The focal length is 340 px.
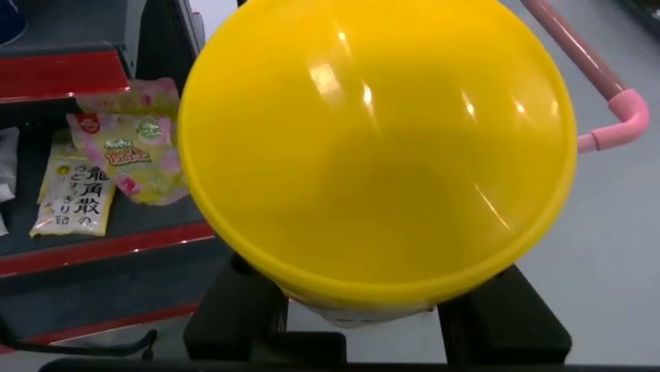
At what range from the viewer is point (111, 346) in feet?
3.335

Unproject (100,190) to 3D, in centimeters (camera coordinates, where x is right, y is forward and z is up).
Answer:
(-46.4, 68.7, -0.3)

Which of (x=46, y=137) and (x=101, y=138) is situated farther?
(x=46, y=137)

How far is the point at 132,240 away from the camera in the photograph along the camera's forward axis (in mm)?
685

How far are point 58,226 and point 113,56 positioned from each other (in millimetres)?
486

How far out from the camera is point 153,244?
2.284ft

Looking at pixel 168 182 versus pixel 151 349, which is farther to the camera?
pixel 151 349

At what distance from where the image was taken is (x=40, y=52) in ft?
1.053

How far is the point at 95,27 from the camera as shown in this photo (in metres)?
0.342

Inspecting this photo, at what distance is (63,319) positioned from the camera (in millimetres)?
963

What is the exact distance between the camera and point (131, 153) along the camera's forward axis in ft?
1.969

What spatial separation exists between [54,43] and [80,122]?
297 mm

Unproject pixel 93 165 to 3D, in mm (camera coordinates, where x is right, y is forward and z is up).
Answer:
(-496, 711, 50)

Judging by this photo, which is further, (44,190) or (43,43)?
(44,190)

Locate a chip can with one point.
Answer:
(376, 145)

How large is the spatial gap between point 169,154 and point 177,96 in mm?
118

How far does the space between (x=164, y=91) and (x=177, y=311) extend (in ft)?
2.240

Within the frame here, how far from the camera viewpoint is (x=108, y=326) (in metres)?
0.986
